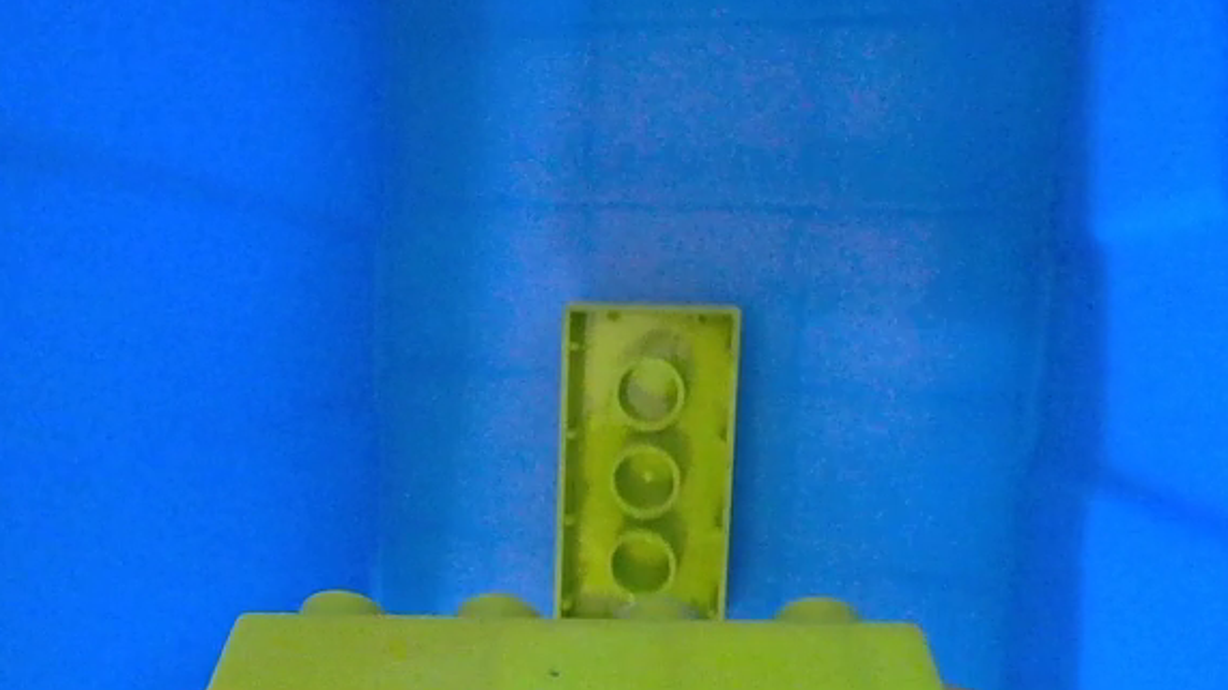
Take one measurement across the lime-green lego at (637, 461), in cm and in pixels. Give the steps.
Real size: about 3.2 cm
Opposite edges: (562, 459), (729, 464)
Size in the image = sqrt((729 - 562)^2 + (464 - 459)^2) = 167 px
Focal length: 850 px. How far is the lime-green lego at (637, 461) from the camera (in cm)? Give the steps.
Depth = focal length * real size / size in the image = 850 * 3.2 / 167 = 16.3 cm
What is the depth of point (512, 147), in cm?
16.9
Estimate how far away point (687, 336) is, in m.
0.159
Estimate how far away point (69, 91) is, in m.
0.103
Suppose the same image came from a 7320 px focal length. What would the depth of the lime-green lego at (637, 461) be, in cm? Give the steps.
Depth = focal length * real size / size in the image = 7320 * 3.2 / 167 = 140.3 cm
